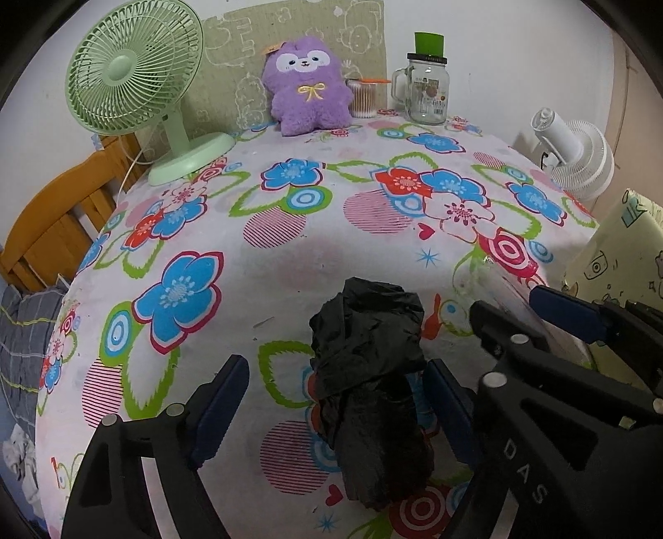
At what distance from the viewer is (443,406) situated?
0.084 metres

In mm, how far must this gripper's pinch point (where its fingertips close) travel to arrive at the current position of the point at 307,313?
32

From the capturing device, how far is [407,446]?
0.077 metres

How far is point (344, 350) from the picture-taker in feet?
0.320

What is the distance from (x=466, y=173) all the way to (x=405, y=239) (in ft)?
0.504

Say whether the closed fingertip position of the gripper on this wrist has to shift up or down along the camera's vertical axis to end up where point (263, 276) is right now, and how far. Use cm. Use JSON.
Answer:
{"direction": "up", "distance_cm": 4.4}

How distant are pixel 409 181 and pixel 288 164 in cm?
14.3

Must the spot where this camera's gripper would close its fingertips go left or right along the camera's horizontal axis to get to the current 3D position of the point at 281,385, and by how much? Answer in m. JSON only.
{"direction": "left", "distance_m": 0.027}

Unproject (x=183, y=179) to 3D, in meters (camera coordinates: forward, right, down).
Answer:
(0.307, -0.225, -0.165)

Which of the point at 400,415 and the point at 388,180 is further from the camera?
the point at 388,180

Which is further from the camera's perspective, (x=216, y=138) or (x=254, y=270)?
(x=216, y=138)

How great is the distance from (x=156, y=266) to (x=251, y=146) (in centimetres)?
26.6

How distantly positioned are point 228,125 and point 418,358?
1.826 feet

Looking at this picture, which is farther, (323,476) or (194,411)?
(323,476)

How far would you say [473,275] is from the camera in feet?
0.510

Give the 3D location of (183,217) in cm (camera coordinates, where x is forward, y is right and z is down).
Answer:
(23.4, -16.4, -7.9)

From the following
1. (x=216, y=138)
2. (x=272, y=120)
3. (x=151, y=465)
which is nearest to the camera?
(x=151, y=465)

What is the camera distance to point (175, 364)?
0.132 m

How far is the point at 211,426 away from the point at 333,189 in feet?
0.718

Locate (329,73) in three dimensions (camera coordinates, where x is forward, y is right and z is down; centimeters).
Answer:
(30.6, -0.8, -35.5)

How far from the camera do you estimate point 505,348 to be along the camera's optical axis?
72 millimetres

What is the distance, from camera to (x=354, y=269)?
0.546ft

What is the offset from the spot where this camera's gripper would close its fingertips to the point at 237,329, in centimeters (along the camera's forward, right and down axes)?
(1.4, -5.8, -1.1)

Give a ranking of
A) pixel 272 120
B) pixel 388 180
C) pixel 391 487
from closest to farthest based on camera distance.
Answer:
pixel 391 487 < pixel 388 180 < pixel 272 120

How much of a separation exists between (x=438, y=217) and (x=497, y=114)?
0.629 m

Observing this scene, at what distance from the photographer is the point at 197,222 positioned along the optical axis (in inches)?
8.77

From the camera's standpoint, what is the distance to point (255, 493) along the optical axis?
8.8 centimetres
